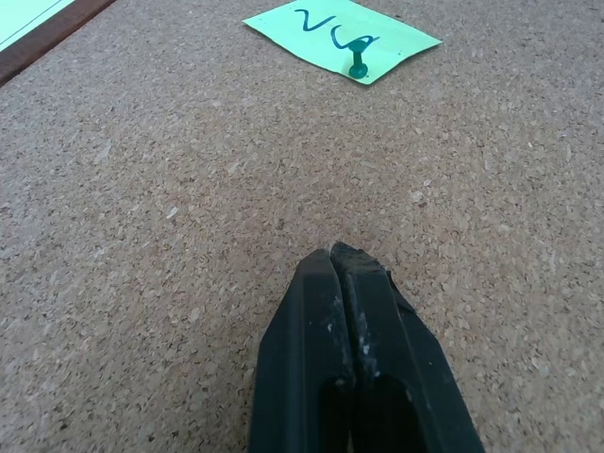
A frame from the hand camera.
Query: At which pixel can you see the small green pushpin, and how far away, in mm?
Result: <358, 69>, 153 millimetres
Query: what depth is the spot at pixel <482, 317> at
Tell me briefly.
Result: The depth is 97 millimetres.
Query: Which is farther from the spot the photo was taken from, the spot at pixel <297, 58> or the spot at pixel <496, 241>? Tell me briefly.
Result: The farther one is the spot at pixel <297, 58>.
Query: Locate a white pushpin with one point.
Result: I can't tell, because I don't see any white pushpin.
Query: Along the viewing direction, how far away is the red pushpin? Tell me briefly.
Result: The camera can't see the red pushpin from here.
